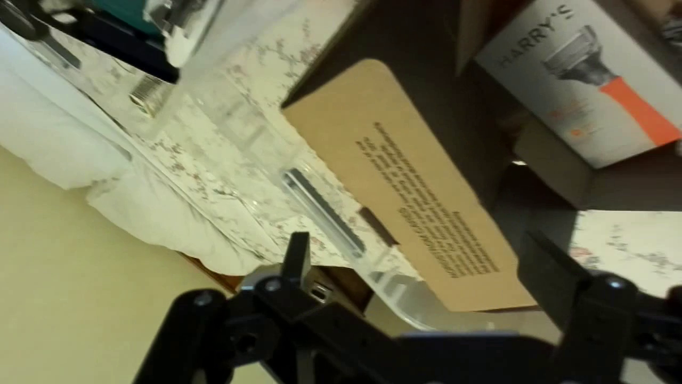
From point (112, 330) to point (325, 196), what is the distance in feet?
4.71

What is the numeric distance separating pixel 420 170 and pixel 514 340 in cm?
20.6

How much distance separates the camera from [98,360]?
139.3cm

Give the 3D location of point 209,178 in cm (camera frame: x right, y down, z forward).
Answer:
(-41.0, -4.9, 119.9)

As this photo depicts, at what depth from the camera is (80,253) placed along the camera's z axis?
1.45 m

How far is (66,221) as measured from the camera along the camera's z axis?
56.79 inches

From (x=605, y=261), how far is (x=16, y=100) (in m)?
1.56

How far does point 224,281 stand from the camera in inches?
71.91

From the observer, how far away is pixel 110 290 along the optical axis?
1.48 metres

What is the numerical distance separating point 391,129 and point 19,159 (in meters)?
1.64

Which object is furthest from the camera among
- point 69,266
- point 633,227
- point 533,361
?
point 69,266

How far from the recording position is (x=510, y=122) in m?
0.48

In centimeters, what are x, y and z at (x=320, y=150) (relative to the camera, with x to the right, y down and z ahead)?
(-1.8, -3.5, 31.2)

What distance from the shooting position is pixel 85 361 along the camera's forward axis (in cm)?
136.6

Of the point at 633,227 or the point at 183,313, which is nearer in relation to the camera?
the point at 183,313

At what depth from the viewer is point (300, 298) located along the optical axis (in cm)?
10.9

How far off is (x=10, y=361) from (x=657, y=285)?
1.69 m

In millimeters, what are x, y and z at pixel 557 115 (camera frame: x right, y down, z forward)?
(223, -82, 407)

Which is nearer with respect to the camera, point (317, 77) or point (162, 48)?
point (317, 77)

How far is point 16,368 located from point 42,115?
0.80m

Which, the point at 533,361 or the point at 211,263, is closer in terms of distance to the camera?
the point at 533,361

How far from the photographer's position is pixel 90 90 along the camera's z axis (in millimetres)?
1143

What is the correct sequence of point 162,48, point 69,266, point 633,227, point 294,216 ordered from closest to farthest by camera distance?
point 162,48
point 633,227
point 294,216
point 69,266
